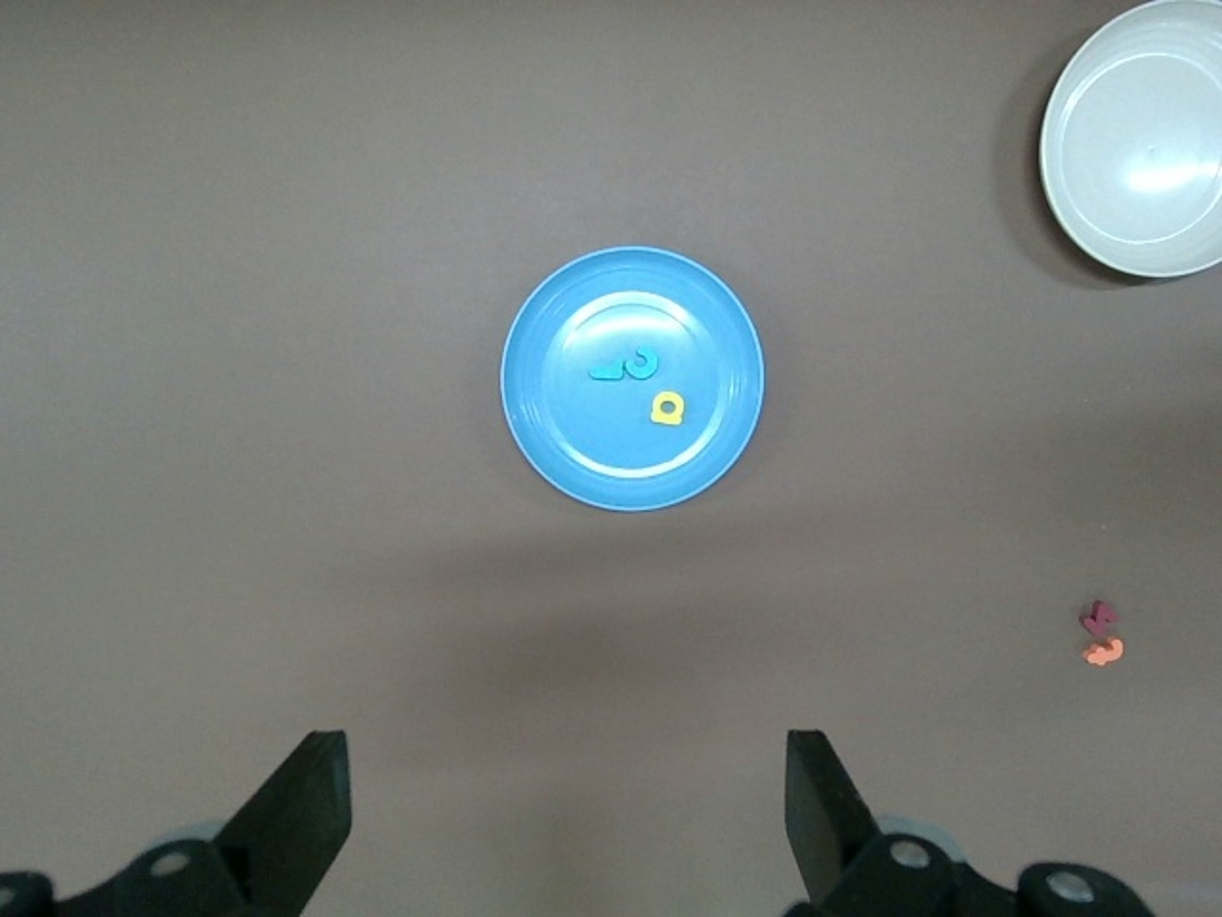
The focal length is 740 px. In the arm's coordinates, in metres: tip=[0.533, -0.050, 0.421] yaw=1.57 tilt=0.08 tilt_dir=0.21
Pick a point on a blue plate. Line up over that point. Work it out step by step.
Blue plate: pixel (634, 358)
Spot straight below the gripper: (595, 460)
Offset right in the image ≈ 0.032 m
Offset up in the image ≈ 0.078 m
Image right, in the arm's axes = (cos(yaw), sin(yaw)) = (cos(1.57), sin(1.57)) = (0.001, 1.000)
Image up, in the arm's axes = (-sin(yaw), cos(yaw)) = (-1.000, 0.001)
Move = offset right × image right + offset up × image up = 0.032 × (0.001, 1.000) + 0.078 × (-1.000, 0.001) = (-0.078, 0.032) m
Target = tip + move = (0.533, -0.050) + (-0.078, 0.032) = (0.455, -0.018) m
Length of the move = √((-0.078)² + 0.032²) = 0.084 m
Lined up before the move (within 0.02 m)? 0.084 ≥ 0.02, so no
